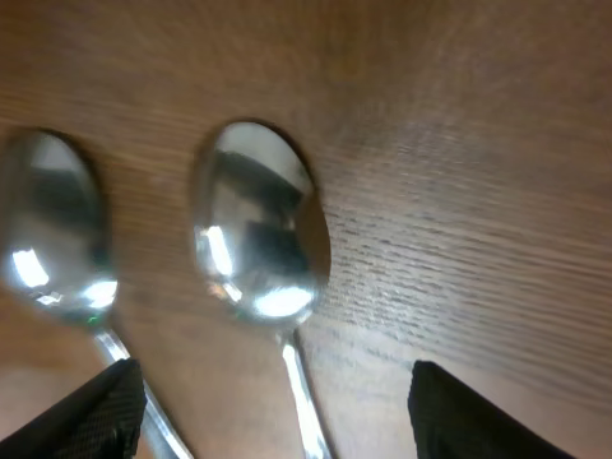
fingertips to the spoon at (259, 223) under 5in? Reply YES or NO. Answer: YES
